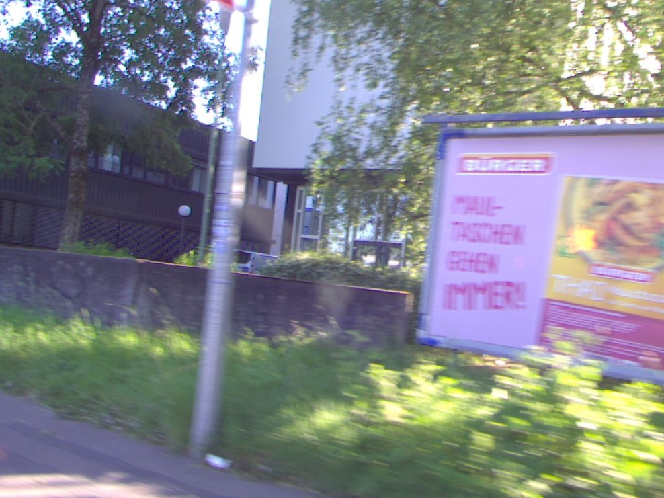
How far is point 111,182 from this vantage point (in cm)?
3090

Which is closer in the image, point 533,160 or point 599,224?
point 599,224

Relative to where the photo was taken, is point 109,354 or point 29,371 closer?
point 29,371

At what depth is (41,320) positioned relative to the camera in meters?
8.94

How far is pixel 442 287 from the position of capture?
8.78 meters

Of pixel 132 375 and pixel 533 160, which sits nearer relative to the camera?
pixel 132 375

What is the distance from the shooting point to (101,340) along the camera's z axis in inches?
301

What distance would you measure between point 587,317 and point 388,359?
2.52 metres

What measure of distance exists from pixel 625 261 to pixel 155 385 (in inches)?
204

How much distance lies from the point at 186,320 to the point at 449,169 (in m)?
4.01

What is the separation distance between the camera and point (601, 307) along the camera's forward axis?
7.44 metres

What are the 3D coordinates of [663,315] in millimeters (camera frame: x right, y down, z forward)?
(3693, 700, 6975)

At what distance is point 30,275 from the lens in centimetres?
1030

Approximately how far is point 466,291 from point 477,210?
3.38 ft

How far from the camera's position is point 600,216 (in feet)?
24.6

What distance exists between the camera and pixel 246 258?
36.0m

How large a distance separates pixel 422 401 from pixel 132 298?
537 centimetres

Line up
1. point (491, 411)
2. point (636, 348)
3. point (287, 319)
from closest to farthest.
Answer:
point (491, 411), point (636, 348), point (287, 319)

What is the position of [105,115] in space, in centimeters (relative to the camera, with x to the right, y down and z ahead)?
(-811, -462, 2573)

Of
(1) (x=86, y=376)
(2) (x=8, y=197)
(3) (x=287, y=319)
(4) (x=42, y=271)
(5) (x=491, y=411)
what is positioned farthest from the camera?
(2) (x=8, y=197)

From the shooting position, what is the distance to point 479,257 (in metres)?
8.47

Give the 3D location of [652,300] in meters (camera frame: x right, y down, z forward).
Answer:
(3.60, 0.54, 7.08)

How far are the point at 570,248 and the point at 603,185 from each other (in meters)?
0.81
